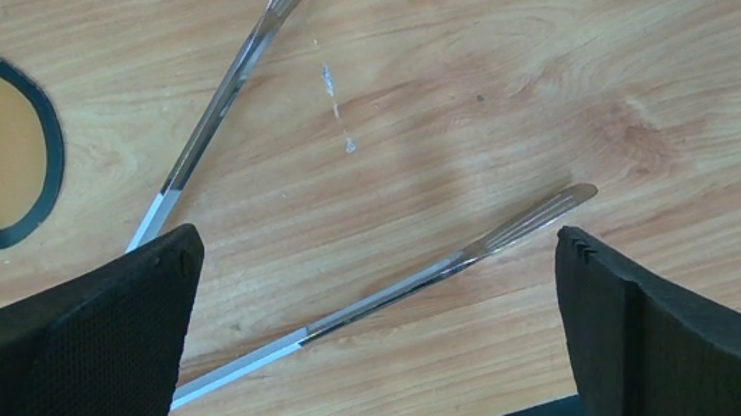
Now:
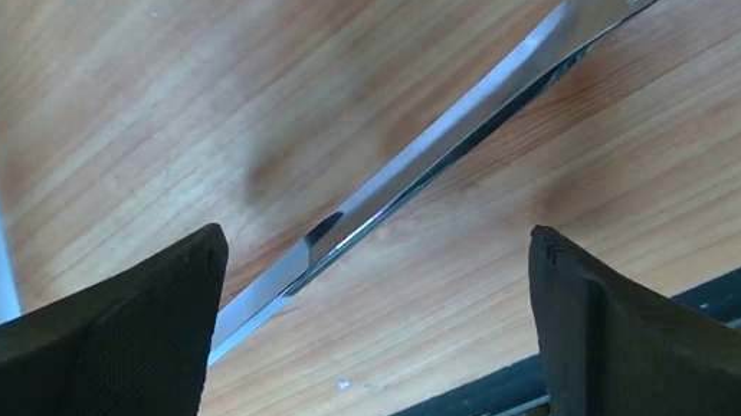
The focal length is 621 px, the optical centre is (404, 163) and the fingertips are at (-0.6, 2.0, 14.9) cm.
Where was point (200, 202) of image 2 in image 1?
[253, 293]
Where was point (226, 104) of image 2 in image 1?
[295, 247]
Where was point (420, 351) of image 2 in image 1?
out of view
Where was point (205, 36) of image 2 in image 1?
[302, 213]
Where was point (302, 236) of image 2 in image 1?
[299, 329]
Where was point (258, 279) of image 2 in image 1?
[257, 350]
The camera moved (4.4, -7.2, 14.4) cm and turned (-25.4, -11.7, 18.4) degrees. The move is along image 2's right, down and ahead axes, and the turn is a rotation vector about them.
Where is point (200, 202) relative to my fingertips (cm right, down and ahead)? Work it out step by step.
In image 1: (253, 293)
Lens distortion: small
With the camera's turn undone = (253, 293) rotated by (25.4, 11.7, -18.4) degrees = (386, 37)
Parallax in x = 386 - 200 = 186 px
Pixels from centre = 386 - 404 = -18 px
Depth = (focal length * move right - pixels from centre * move ahead) / parallax = (621 * 4.4 - (-18) * 14.4) / 186 = (2732.4 - (-259.2)) / 186 = 2991.6 / 186 = 16.1 cm
Right of the camera = (x - centre x) * depth / focal length = (200 - 404) * 16.1 / 621 = -5.3 cm
Down from the camera = (y - centre y) * depth / focal length = (202 - 163) * 16.1 / 621 = 1.0 cm
From the fingertips = (right, down, depth) - fingertips = (-5.3, 1.0, 16.1) - (-0.6, 2.0, 14.9) = (-4.7, -1.0, 1.2) cm
Would closing now pinch that exact spot? maybe
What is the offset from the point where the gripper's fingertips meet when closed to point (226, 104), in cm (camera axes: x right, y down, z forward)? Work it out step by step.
In image 1: (295, 247)
Lens distortion: small
With the camera's turn undone = (295, 247) rotated by (25.4, 11.7, -18.4) degrees = (409, -20)
Parallax in x = 409 - 226 = 183 px
Pixels from centre = 409 - 404 = 5 px
Depth = (focal length * move right - pixels from centre * move ahead) / parallax = (621 * 4.4 - 5 * 14.4) / 183 = (2732.4 - 72) / 183 = 2660.4 / 183 = 14.5 cm
Right of the camera = (x - centre x) * depth / focal length = (226 - 404) * 14.5 / 621 = -4.2 cm
Down from the camera = (y - centre y) * depth / focal length = (104 - 163) * 14.5 / 621 = -1.4 cm
From the fingertips = (right, down, depth) - fingertips = (-4.2, -1.4, 14.5) - (-0.6, 2.0, 14.9) = (-3.6, -3.4, -0.4) cm
Would closing now pinch that exact spot? no
